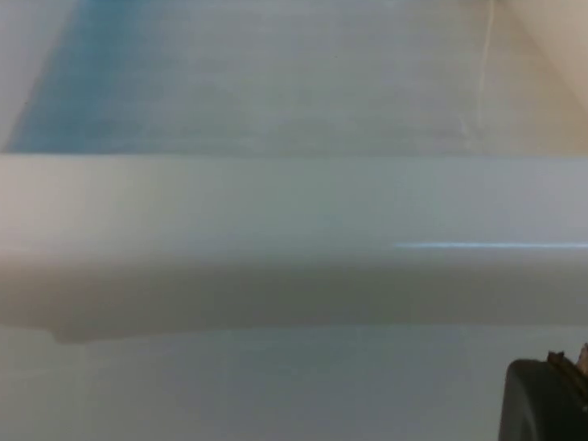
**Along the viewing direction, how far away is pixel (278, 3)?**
586mm.

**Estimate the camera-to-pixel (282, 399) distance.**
177mm.

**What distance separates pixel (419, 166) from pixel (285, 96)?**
334mm.

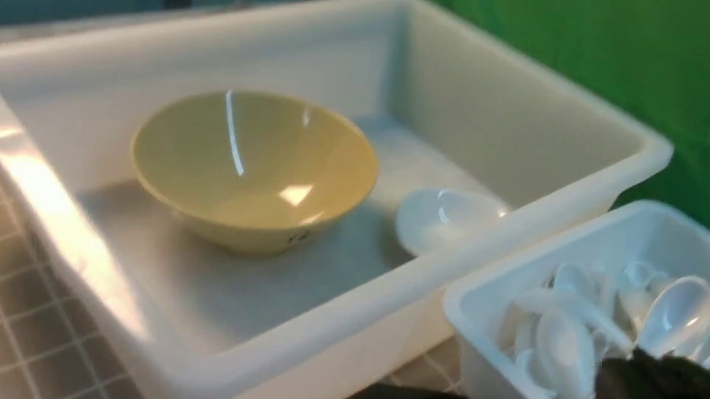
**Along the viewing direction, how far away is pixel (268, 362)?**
367mm.

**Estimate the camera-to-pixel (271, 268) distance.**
643mm.

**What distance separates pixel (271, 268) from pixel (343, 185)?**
106mm.

